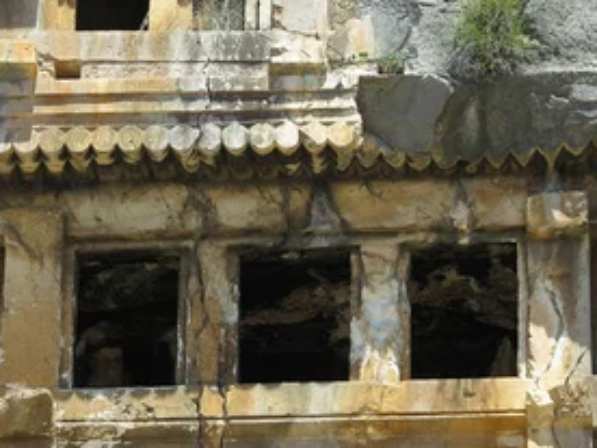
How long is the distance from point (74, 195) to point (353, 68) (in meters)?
2.33

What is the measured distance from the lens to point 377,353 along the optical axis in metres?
22.1

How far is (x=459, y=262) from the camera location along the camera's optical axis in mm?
23974

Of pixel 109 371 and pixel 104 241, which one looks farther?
pixel 109 371

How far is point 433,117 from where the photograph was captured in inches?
869

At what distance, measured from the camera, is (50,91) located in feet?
73.4

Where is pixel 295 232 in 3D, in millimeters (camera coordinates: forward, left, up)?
(22427, 25, -66)

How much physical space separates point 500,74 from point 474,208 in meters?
1.03

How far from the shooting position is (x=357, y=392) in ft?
71.8

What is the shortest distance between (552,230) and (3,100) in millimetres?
4255

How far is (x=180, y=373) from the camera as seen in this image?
22.2m

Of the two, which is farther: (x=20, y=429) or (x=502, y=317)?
(x=502, y=317)

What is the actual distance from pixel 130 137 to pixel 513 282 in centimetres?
410

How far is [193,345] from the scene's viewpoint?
22259mm

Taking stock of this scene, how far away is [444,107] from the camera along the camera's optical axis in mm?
22102

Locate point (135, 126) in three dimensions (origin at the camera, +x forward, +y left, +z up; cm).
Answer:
(2220, 123, 73)

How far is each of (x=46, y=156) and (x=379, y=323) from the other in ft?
9.17

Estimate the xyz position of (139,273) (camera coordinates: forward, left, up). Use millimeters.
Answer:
(24557, 1324, -414)

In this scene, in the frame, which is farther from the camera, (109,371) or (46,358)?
(109,371)

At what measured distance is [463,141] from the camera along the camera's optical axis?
22.2 metres

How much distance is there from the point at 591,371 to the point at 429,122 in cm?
221
